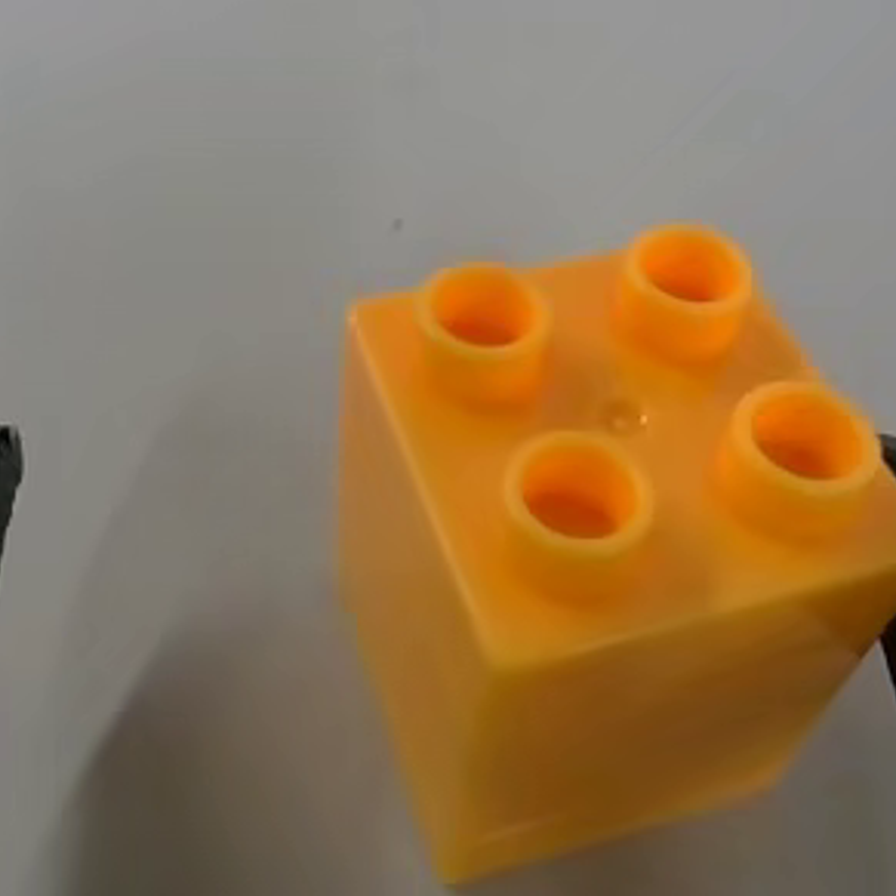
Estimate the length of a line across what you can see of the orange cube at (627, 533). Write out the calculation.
Real span ≈ 4.6 cm
Opposite edges: (537, 271), (720, 803)
Span in the image = √((720 − 537)² + (803 − 271)²) = 563 px
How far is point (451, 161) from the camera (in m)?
0.16
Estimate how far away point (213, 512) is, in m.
0.12
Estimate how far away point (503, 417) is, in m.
0.08
